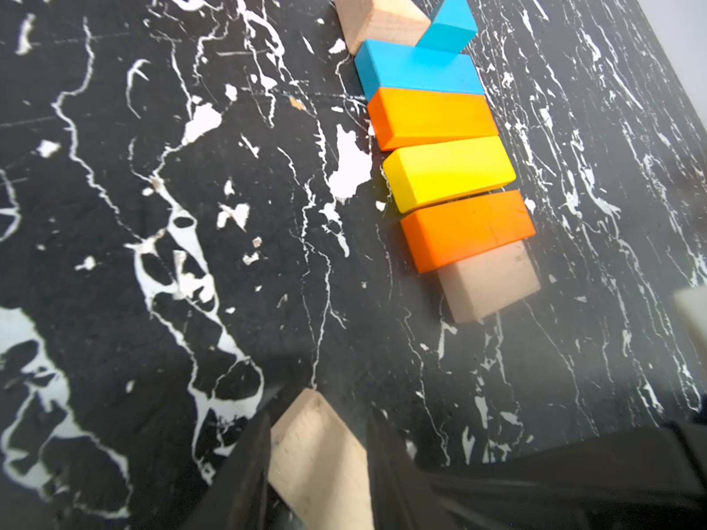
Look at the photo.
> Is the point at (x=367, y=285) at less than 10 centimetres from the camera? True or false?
false
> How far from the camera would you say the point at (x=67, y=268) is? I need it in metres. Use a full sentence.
The point at (x=67, y=268) is at a depth of 0.088 metres.
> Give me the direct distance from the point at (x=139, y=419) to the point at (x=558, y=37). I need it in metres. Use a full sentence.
Measured in 3D, the distance from the point at (x=139, y=419) to the point at (x=558, y=37) is 0.462 metres.
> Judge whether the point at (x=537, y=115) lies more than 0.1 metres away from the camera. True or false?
true
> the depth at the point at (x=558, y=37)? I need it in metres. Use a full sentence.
In camera coordinates, the point at (x=558, y=37) has a depth of 0.335 metres.
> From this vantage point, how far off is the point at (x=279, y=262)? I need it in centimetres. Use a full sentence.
The point at (x=279, y=262) appears at a camera distance of 12.6 centimetres.
